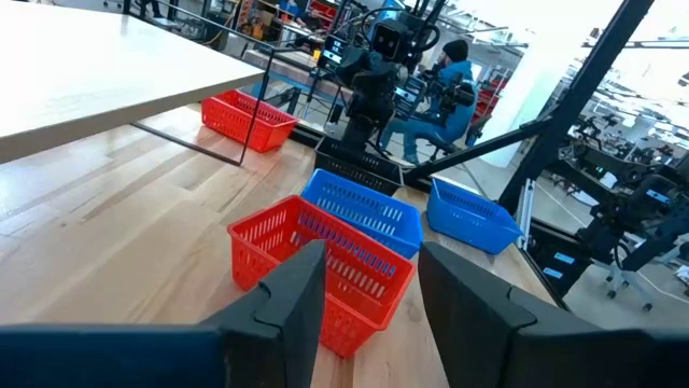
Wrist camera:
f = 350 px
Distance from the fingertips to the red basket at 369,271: 26.2 cm.
